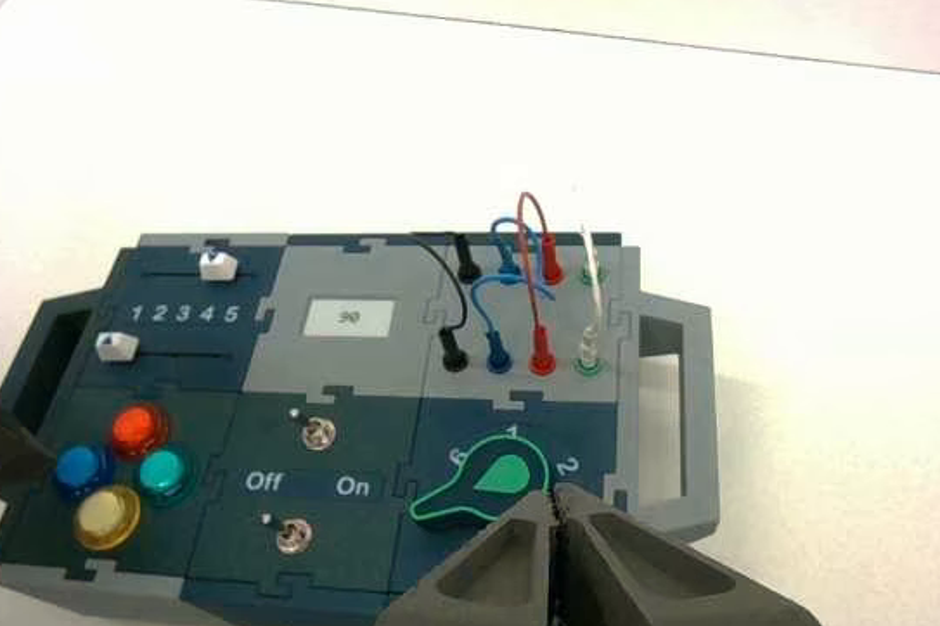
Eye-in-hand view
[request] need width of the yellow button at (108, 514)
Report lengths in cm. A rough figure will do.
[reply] around 3 cm
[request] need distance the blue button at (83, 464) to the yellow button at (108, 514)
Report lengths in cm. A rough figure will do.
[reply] around 4 cm
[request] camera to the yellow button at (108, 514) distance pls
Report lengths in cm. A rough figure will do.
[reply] around 36 cm
